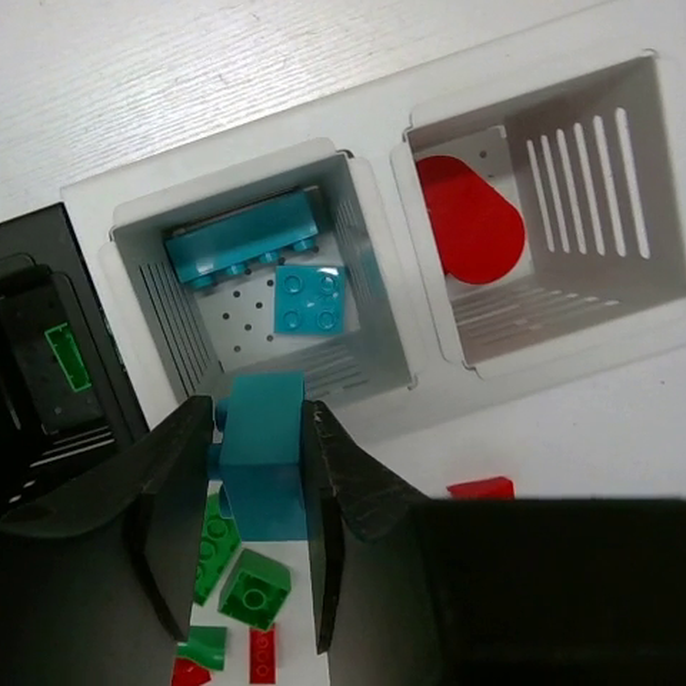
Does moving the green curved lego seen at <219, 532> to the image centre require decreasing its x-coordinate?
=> no
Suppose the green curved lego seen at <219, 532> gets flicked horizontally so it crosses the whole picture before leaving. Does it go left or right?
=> right
